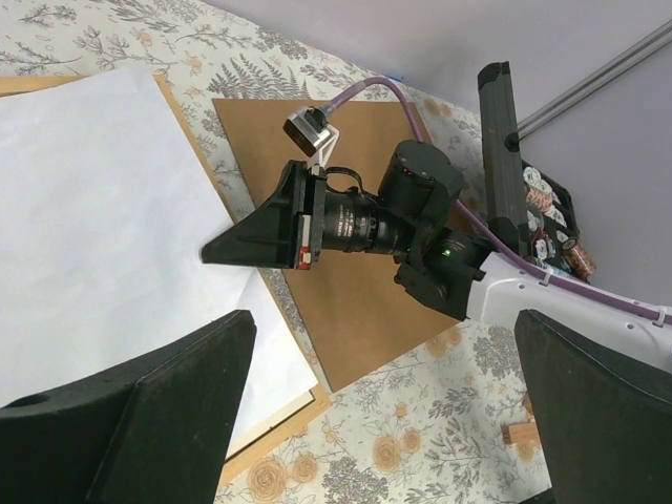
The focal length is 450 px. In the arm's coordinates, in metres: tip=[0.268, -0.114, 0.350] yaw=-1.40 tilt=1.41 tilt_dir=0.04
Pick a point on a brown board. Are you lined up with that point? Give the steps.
Brown board: at (368, 322)
Spot straight below the gripper: (146, 424)
Error right in the image ≈ 0.227 m
Error up in the image ≈ 0.144 m
Image right, in the arm's axes = (cos(yaw), sin(yaw)) = (cos(-1.40), sin(-1.40)) = (0.170, -0.985)
Image up, in the arm's axes = (-sin(yaw), cos(yaw)) = (0.985, 0.170)
Move = error right * image right + error up * image up = 0.227 * (0.170, -0.985) + 0.144 * (0.985, 0.170) = (0.180, -0.199) m
New position = tip + move = (0.268, -0.114) + (0.180, -0.199) = (0.448, -0.313) m
Distance to move = sqrt(0.180^2 + (-0.199)^2) = 0.268 m
Lined up (within 0.02 m)? 0.268 >= 0.02, so no
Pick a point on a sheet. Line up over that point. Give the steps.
Sheet: at (86, 212)
Spot straight below the gripper: (146, 424)
Error right in the image ≈ -0.094 m
Error up in the image ≈ 0.177 m
Image right, in the arm's axes = (cos(yaw), sin(yaw)) = (cos(-1.40), sin(-1.40)) = (0.170, -0.985)
Image up, in the arm's axes = (-sin(yaw), cos(yaw)) = (0.985, 0.170)
Move = error right * image right + error up * image up = -0.094 * (0.170, -0.985) + 0.177 * (0.985, 0.170) = (0.158, 0.123) m
New position = tip + move = (0.268, -0.114) + (0.158, 0.123) = (0.426, 0.009) m
Distance to move = sqrt(0.158^2 + 0.123^2) = 0.200 m
Lined up to begin with (within 0.02 m)? 0.200 >= 0.02, so no
